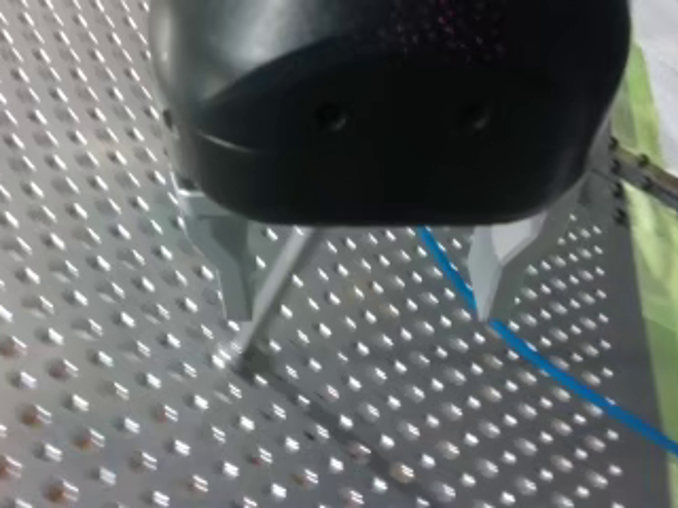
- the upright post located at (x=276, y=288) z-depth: 23.4 centimetres
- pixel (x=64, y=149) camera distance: 29.9 centimetres
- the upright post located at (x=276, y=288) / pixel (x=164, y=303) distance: 6.6 centimetres
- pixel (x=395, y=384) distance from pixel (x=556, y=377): 10.0 centimetres
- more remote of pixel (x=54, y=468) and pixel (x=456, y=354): pixel (x=456, y=354)
